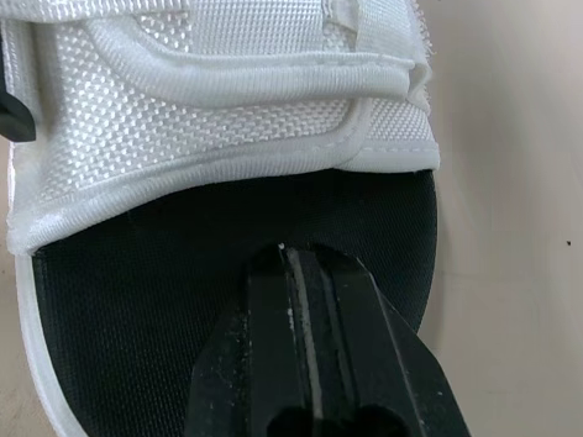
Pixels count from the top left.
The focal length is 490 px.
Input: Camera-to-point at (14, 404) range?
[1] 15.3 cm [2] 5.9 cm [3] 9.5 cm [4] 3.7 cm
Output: 3
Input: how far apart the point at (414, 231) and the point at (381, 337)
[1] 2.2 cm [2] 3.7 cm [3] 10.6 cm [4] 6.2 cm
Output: 4
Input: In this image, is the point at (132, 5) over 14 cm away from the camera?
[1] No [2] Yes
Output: 1
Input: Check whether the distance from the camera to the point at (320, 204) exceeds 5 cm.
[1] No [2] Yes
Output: 2
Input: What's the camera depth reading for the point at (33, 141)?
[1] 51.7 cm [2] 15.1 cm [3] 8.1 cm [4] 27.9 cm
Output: 3
